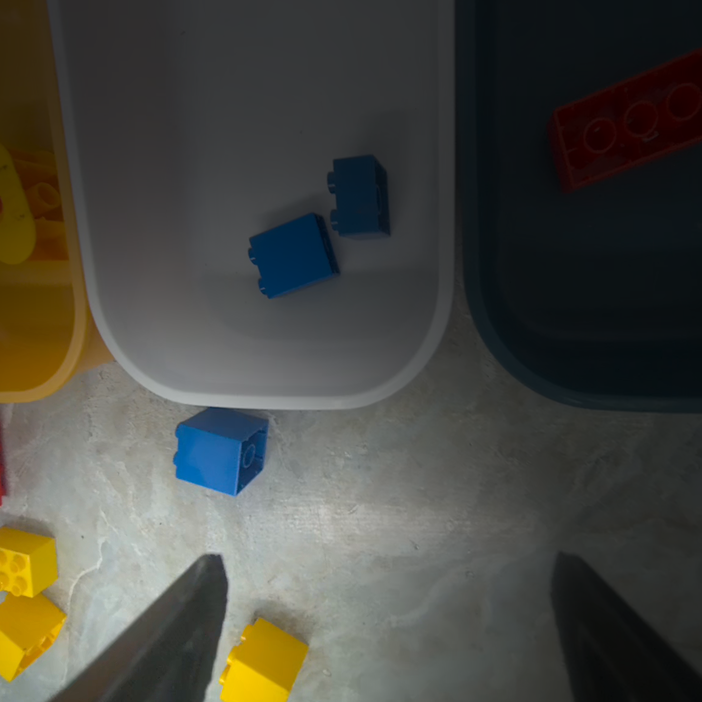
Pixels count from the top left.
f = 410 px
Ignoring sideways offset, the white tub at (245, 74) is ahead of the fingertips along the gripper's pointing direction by 0.19 m.
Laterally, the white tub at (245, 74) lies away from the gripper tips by 0.07 m to the left.
